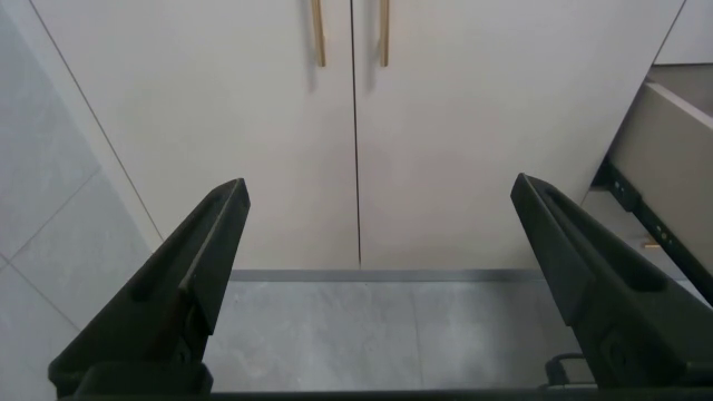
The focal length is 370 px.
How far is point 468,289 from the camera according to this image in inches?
35.47

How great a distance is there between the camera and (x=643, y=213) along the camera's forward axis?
0.534m

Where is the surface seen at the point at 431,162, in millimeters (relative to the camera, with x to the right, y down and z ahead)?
(130, -70, 602)

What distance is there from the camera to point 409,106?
1.745 feet

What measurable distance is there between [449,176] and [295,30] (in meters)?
0.335

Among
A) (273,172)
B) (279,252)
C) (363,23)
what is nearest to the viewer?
(363,23)

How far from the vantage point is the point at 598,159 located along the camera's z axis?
0.587m

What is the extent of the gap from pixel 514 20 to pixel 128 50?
0.503 metres

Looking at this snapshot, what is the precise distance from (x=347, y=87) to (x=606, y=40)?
13.48 inches

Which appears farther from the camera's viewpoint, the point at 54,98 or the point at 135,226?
the point at 135,226

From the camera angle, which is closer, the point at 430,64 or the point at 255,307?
the point at 430,64

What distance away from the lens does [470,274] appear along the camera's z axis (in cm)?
90.6

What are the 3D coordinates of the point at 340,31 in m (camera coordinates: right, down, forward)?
(-0.016, -0.220, 0.463)

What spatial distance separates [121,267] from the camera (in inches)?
26.69

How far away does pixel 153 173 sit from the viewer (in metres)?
0.631

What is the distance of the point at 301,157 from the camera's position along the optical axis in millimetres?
601

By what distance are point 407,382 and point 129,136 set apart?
686 mm

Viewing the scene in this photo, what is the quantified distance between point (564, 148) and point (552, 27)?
7.97 inches

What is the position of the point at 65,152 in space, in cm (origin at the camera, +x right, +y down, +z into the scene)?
(-43.5, -7.9, 54.8)

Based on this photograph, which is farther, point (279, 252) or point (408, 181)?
point (279, 252)

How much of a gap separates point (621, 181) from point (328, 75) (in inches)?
19.32

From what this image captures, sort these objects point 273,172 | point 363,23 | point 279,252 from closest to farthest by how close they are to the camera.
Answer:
point 363,23 < point 273,172 < point 279,252

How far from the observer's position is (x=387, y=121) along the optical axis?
550 millimetres
